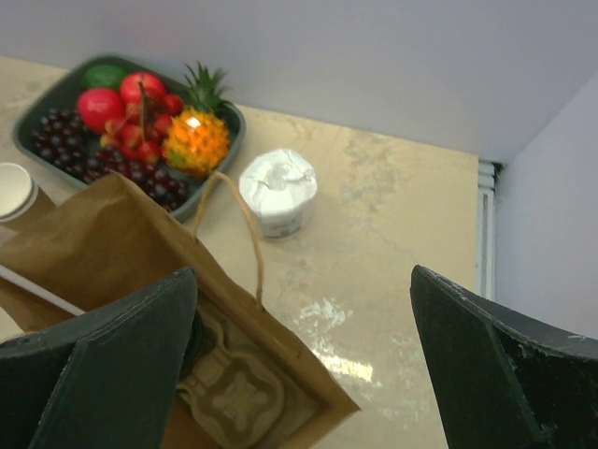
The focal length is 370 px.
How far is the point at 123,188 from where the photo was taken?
31.1 centimetres

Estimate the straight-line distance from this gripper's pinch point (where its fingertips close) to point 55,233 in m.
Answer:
0.240

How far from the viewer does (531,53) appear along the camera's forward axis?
50.7 cm

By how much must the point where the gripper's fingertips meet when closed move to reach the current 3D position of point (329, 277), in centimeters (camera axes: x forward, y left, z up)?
(43.8, -3.8, -5.7)

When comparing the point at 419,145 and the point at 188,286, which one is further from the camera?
the point at 419,145

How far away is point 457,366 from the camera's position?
0.337 feet

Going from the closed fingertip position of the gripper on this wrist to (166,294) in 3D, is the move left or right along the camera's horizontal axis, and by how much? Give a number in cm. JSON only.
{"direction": "left", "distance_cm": 4.3}

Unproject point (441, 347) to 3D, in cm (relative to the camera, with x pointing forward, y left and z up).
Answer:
(11.5, -4.2, -3.7)

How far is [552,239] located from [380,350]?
11.63 inches

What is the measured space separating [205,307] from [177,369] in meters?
0.417

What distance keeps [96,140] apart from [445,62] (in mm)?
603

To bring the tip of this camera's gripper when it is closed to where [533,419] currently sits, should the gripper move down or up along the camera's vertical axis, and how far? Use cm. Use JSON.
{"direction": "down", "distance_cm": 1.8}

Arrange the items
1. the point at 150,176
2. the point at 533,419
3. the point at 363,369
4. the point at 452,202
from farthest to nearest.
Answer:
the point at 452,202 → the point at 150,176 → the point at 363,369 → the point at 533,419

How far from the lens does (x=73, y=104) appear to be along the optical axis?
677 millimetres

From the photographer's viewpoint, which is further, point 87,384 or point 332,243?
point 332,243

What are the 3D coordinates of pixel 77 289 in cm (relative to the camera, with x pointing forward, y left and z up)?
(33.5, 21.1, -5.5)

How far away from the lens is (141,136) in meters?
0.607

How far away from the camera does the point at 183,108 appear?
649 mm

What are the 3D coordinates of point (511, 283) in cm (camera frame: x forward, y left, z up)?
(60.1, -33.8, -8.8)

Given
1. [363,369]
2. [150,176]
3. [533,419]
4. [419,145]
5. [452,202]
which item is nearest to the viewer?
[533,419]

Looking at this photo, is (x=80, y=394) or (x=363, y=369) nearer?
(x=80, y=394)

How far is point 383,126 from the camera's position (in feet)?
2.271

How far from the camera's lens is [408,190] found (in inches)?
25.99

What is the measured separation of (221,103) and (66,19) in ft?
1.038

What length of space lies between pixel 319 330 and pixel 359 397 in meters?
0.108

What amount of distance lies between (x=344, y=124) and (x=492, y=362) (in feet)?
2.203

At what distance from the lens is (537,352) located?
6.7 centimetres
